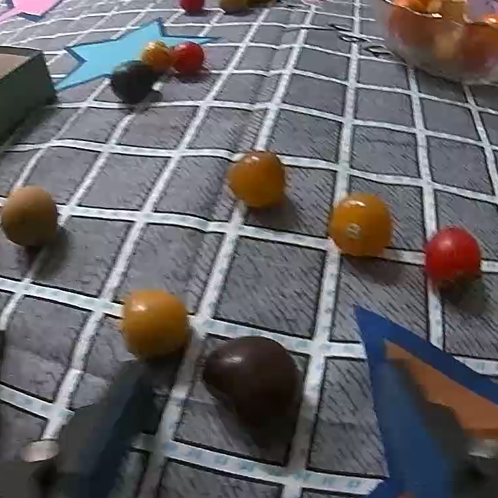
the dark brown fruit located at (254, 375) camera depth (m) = 0.106
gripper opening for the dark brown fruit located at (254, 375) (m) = 0.026
